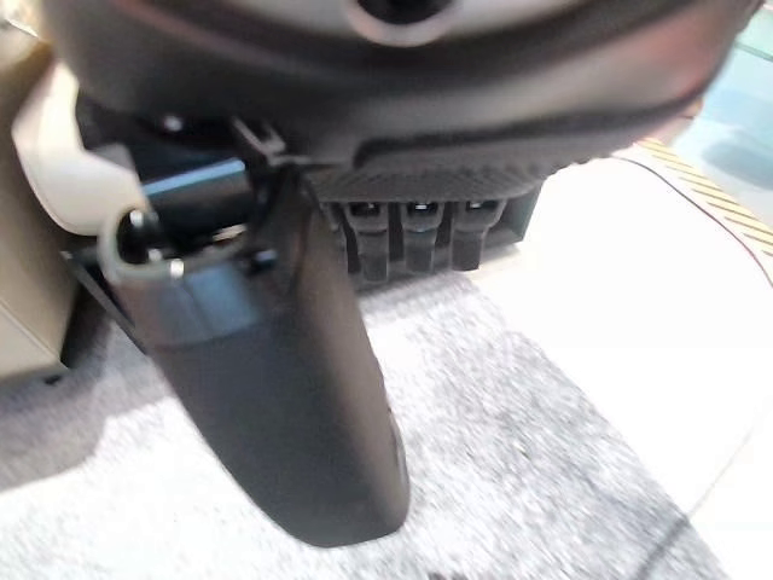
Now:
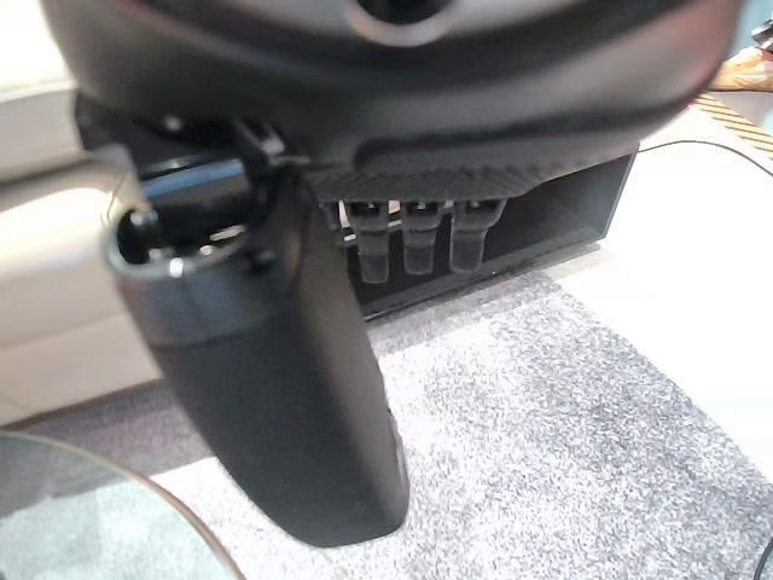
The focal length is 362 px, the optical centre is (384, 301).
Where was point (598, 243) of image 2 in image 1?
[516, 245]
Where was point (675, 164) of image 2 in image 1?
[592, 177]
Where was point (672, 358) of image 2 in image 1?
[578, 363]
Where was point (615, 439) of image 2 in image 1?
[519, 448]
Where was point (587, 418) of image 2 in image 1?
[493, 426]
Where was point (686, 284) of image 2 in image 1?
[595, 291]
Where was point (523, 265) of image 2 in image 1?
[444, 264]
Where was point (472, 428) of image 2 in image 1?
hidden
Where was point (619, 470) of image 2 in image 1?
[520, 481]
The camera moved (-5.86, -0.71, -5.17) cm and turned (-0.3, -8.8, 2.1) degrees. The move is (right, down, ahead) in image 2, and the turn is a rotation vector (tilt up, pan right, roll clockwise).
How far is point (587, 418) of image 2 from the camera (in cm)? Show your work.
Match in image 1: (493, 426)
Lens distortion: small
Without the rotation = (493, 426) rotated by (0.3, 8.8, -2.1) degrees = (562, 426)
Disparity in x = 562 - 587 = -25 px
Pixels from centre = 562 - 384 = 178 px
Depth = (focal length * move right - pixels from centre * move ahead) / disparity = (362 * (-5.86) - 178 * (-5.17)) / (-25) = (-2121.32 - (-920.26)) / (-25) = -1201.06 / (-25) = 48.0 cm
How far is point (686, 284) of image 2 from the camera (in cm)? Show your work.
Match in image 1: (595, 291)
Lens distortion: small
Without the rotation = (595, 291) rotated by (0.3, 8.8, -2.1) degrees = (677, 278)
Disparity in x = 677 - 686 = -9 px, too small to triangulate
Estimated depth: about 61.5 cm
